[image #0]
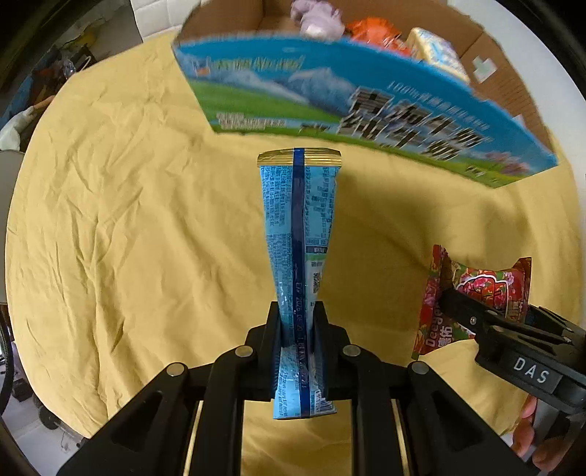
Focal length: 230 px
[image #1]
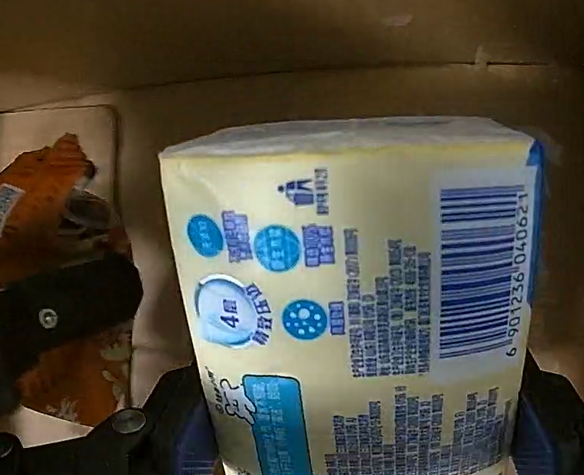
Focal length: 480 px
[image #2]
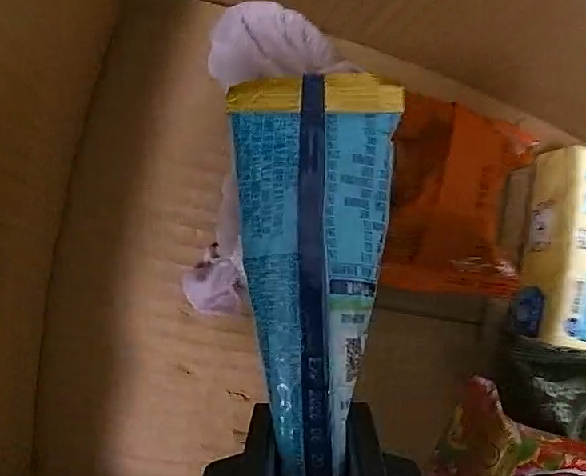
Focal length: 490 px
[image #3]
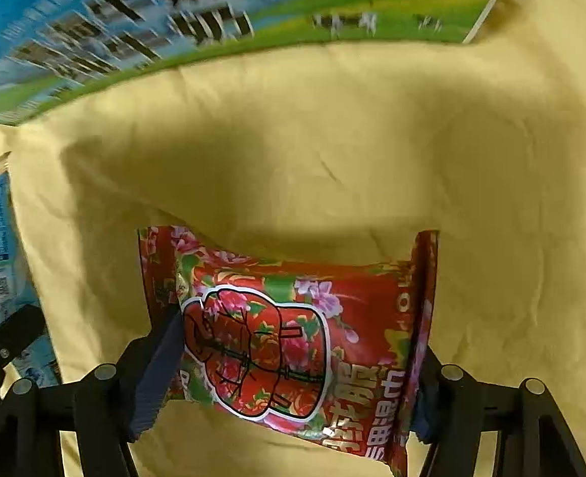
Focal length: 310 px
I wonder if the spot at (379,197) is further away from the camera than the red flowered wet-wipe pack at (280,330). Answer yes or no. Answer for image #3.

yes

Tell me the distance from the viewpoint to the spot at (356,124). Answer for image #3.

about 0.123 metres

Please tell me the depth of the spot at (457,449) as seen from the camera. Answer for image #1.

about 0.080 metres

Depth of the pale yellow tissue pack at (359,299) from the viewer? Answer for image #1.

about 0.072 metres

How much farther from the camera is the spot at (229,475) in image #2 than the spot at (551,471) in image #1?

0.028 metres

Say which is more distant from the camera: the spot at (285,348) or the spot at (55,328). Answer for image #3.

the spot at (55,328)

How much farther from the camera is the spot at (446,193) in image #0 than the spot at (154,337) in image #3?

0.071 metres

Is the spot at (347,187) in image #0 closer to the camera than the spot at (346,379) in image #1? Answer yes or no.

no

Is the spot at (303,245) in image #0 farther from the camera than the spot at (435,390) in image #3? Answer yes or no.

yes

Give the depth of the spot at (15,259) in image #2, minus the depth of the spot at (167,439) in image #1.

0.055 metres

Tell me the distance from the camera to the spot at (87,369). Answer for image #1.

about 0.126 metres

